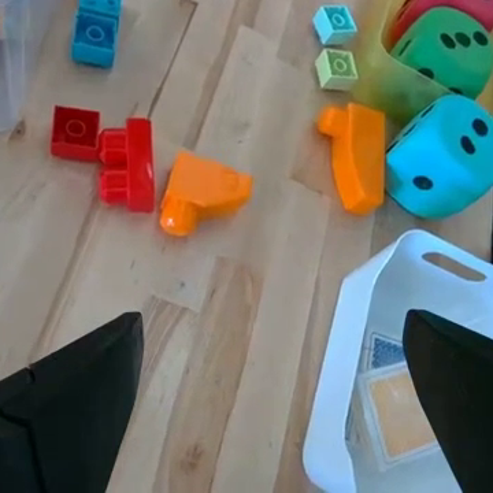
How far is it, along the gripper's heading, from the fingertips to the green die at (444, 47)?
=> 33.8 cm ahead.
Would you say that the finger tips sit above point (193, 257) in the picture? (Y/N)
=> N.
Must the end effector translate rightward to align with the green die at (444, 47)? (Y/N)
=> Y
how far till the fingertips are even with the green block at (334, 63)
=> Roughly 36.6 cm ahead of the tips.
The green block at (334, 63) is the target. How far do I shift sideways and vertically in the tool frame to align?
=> Shift 8.3 cm to the right and 8.0 cm up.
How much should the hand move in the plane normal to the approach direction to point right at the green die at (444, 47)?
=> The alignment correction needed for the green die at (444, 47) in the tool frame is 17.5 cm to the right and 9.2 cm up.
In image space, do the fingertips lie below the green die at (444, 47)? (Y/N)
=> Y.
